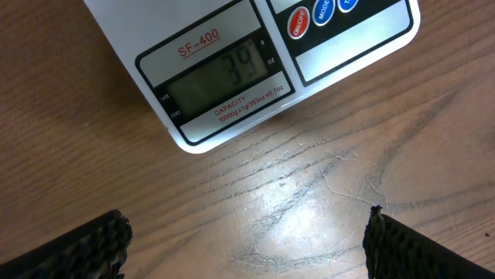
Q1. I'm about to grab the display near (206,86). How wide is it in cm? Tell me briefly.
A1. Maybe 2.1 cm.

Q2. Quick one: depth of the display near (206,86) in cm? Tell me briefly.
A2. The camera is 13.6 cm from the display near (206,86).

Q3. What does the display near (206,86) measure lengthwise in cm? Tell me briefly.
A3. It comes to about 5.1 cm.

